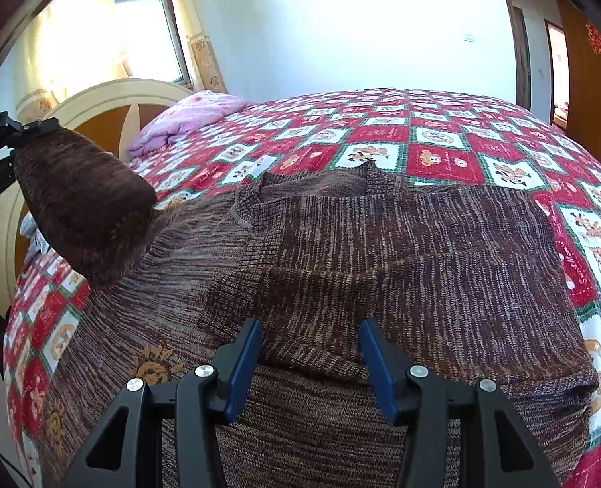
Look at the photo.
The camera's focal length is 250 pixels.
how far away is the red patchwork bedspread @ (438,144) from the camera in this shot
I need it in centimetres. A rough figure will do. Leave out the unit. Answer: 30
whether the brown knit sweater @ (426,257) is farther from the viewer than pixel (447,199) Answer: No.
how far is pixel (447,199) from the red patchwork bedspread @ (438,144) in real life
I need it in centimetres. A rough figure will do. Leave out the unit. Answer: 20
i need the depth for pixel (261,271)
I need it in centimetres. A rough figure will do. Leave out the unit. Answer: 16
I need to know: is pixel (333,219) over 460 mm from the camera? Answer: No.
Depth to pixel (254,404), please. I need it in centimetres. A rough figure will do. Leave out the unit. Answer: 10
